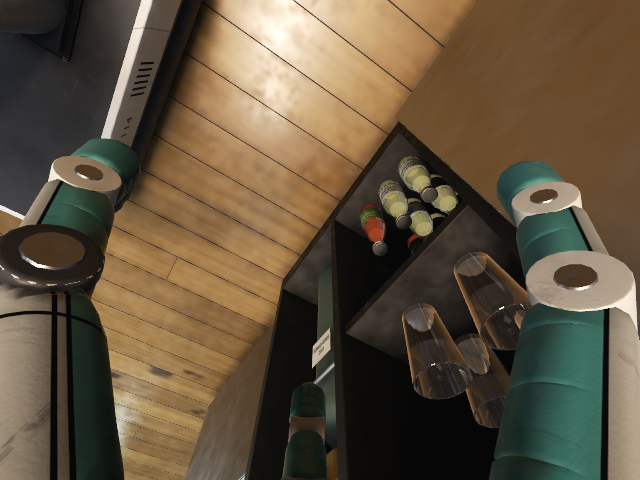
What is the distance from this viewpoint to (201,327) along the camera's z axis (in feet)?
3.811

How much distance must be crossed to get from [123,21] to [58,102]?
0.188 meters

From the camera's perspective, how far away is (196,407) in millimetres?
1396

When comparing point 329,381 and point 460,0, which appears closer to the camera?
point 329,381

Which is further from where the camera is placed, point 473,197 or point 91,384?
point 473,197

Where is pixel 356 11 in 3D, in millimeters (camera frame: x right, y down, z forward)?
(78, -489, 694)

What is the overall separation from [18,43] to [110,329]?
95.6 cm

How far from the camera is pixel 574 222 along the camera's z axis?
0.079 metres

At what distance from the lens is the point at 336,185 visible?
35.00 inches

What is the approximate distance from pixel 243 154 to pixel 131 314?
726mm

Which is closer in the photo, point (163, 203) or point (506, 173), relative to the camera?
point (506, 173)

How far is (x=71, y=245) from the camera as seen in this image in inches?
2.68

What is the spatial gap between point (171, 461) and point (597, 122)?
2.055 meters

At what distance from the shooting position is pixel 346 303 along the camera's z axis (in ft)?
1.940

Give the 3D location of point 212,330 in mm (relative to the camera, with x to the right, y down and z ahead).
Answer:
(-387, 326, 1168)

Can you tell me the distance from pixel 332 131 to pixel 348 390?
24.07 inches

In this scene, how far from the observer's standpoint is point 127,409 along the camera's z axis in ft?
4.630

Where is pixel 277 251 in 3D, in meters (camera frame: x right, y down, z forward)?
(-0.131, 0.035, 0.998)

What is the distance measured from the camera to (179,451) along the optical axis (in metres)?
1.573

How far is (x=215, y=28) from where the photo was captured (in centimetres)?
71.3

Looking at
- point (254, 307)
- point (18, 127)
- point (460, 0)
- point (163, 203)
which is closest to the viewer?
point (18, 127)

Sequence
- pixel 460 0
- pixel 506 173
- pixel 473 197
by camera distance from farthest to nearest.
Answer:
pixel 460 0 > pixel 473 197 > pixel 506 173

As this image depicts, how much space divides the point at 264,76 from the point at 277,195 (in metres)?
0.297
